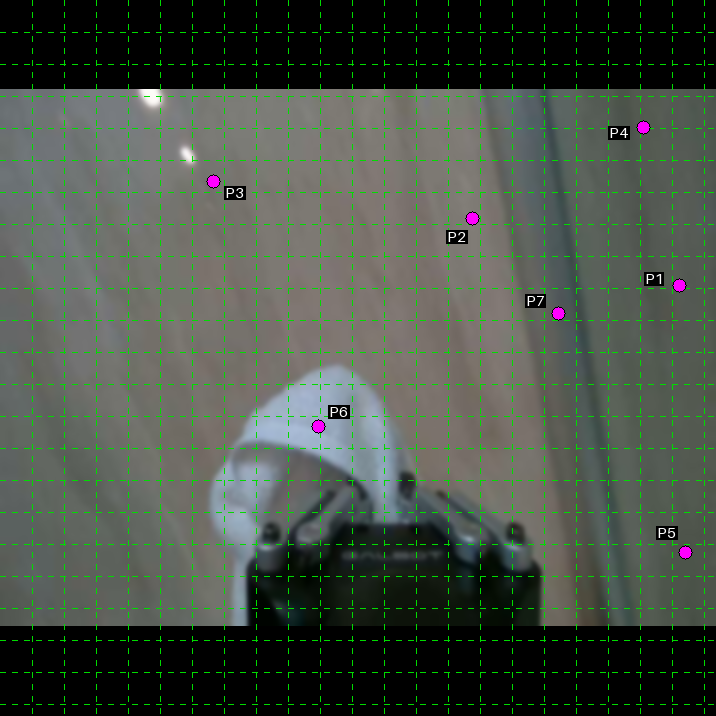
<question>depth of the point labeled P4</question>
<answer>Roughly 34.9 centimeters.</answer>
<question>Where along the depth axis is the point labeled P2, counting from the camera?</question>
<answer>It's roughly 33.9 centimeters from the lens.</answer>
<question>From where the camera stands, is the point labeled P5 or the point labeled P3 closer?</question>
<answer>It looks like the point labeled P3 is nearer.</answer>
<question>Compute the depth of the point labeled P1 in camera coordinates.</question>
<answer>Looks like 38.0 centimeters.</answer>
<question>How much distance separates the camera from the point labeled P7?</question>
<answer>Looks like 37.6 centimeters.</answer>
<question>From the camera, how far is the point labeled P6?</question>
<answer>It's roughly 18.1 centimeters from the lens.</answer>
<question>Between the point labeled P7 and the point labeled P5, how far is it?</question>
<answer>I'd say 26.4 centimeters.</answer>
